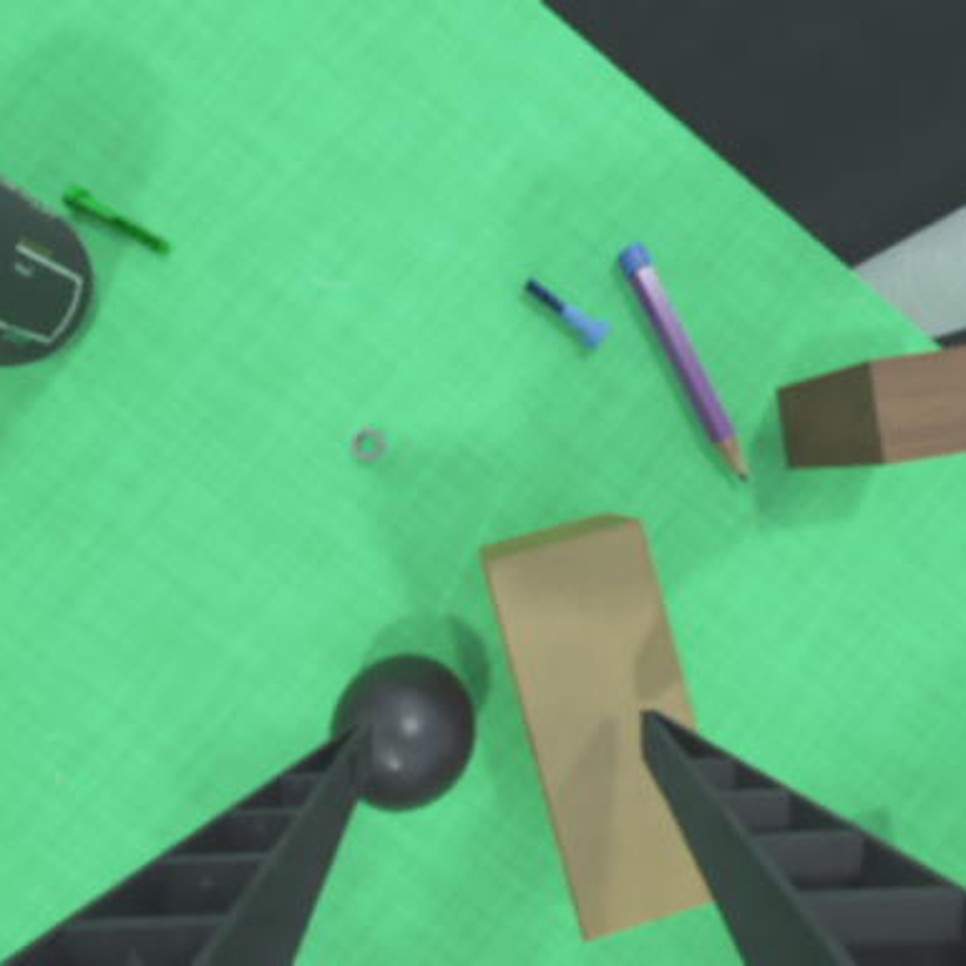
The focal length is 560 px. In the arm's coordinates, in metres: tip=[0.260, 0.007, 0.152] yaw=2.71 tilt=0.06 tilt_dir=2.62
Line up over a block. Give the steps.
Block: pixel (587, 710)
Spot straight below the gripper: (493, 661)
Error right in the image ≈ 0.023 m
Error up in the image ≈ -0.002 m
Image right, in the arm's axes = (cos(yaw), sin(yaw)) = (cos(2.71), sin(2.71)) = (-0.908, 0.418)
Image up, in the arm's axes = (-sin(yaw), cos(yaw)) = (-0.418, -0.908)
Move = error right × image right + error up × image up = 0.023 × (-0.908, 0.418) + (-0.002) × (-0.418, -0.908) = (-0.020, 0.011) m
New position = tip + move = (0.260, 0.007) + (-0.020, 0.011) = (0.240, 0.018) m
Distance to move = √((-0.020)² + 0.011²) = 0.023 m
Lined up to begin with (within 0.02 m)? 0.023 ≥ 0.02, so no
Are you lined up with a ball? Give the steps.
Ball: pixel (411, 730)
Spot straight below the gripper: (493, 661)
Error right in the image ≈ -0.024 m
Error up in the image ≈ -0.003 m
Image right, in the arm's axes = (cos(yaw), sin(yaw)) = (cos(2.71), sin(2.71)) = (-0.908, 0.418)
Image up, in the arm's axes = (-sin(yaw), cos(yaw)) = (-0.418, -0.908)
Move = error right × image right + error up × image up = -0.024 × (-0.908, 0.418) + (-0.003) × (-0.418, -0.908) = (0.023, -0.007) m
New position = tip + move = (0.260, 0.007) + (0.023, -0.007) = (0.283, 0.000) m
Distance to move = √(0.023² + (-0.007)²) = 0.024 m
Lined up (within 0.02 m)? 0.024 ≥ 0.02, so no
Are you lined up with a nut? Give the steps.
Nut: pixel (355, 444)
Spot straight below the gripper: (493, 661)
Error right in the image ≈ -0.042 m
Error up in the image ≈ 0.074 m
Image right, in the arm's axes = (cos(yaw), sin(yaw)) = (cos(2.71), sin(2.71)) = (-0.908, 0.418)
Image up, in the arm's axes = (-sin(yaw), cos(yaw)) = (-0.418, -0.908)
Move = error right × image right + error up × image up = -0.042 × (-0.908, 0.418) + 0.074 × (-0.418, -0.908) = (0.007, -0.085) m
New position = tip + move = (0.260, 0.007) + (0.007, -0.085) = (0.267, -0.078) m
Distance to move = √(0.007² + (-0.085)²) = 0.085 m
Lined up (within 0.02 m)? 0.085 ≥ 0.02, so no
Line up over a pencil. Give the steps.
Pencil: pixel (680, 355)
Spot straight below the gripper: (493, 661)
Error right in the image ≈ 0.064 m
Error up in the image ≈ 0.099 m
Image right, in the arm's axes = (cos(yaw), sin(yaw)) = (cos(2.71), sin(2.71)) = (-0.908, 0.418)
Image up, in the arm's axes = (-sin(yaw), cos(yaw)) = (-0.418, -0.908)
Move = error right × image right + error up × image up = 0.064 × (-0.908, 0.418) + 0.099 × (-0.418, -0.908) = (-0.099, -0.063) m
New position = tip + move = (0.260, 0.007) + (-0.099, -0.063) = (0.161, -0.056) m
Distance to move = √((-0.099)² + (-0.063)²) = 0.117 m
Lined up to begin with (within 0.02 m)? 0.117 ≥ 0.02, so no
